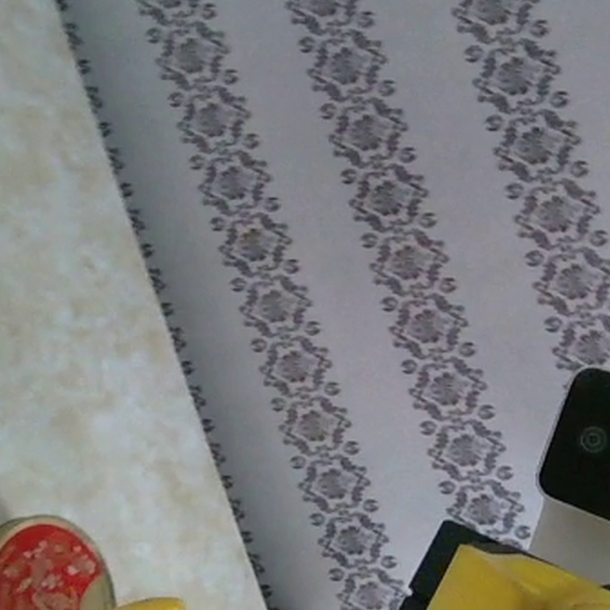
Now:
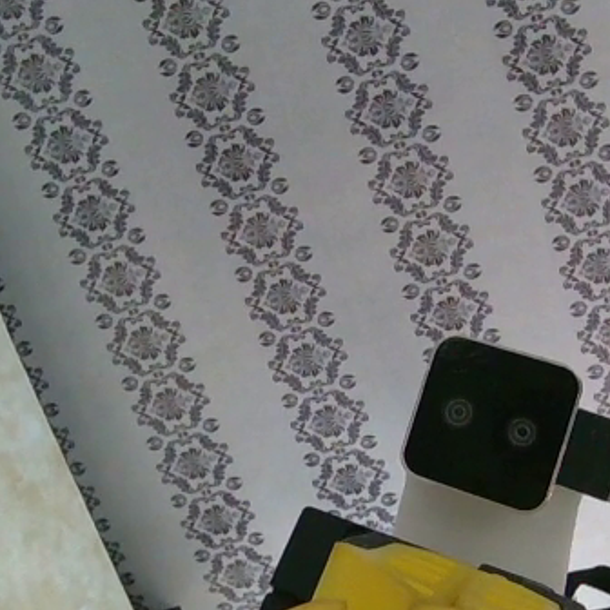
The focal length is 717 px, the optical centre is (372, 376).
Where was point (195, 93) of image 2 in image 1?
[351, 134]
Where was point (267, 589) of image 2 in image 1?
[397, 608]
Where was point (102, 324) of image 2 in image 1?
[256, 347]
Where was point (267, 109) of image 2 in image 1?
[419, 148]
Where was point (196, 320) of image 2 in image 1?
[343, 347]
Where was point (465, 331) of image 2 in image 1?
[608, 365]
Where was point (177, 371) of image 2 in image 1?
[322, 394]
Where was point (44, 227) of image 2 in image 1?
[210, 258]
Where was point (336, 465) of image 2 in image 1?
[471, 494]
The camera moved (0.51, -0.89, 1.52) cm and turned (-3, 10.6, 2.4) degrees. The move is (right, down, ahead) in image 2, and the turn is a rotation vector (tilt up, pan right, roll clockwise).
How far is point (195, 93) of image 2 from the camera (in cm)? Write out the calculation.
Match in image 1: (351, 134)
Lens distortion: small
Corrected for the turn = (351, 134) rotated by (3, -10.6, -2.4) degrees = (203, 89)
Parallax in x = 203 - 195 = 8 px, too small to triangulate
Estimated depth ≈ 58.6 cm
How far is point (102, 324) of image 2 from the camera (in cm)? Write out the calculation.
Match in image 1: (256, 347)
Lens distortion: small
Corrected for the turn = (256, 347) rotated by (3, -10.6, -2.4) degrees = (111, 315)
Parallax in x = 111 - 102 = 9 px, too small to triangulate
Estimated depth ≈ 63.1 cm
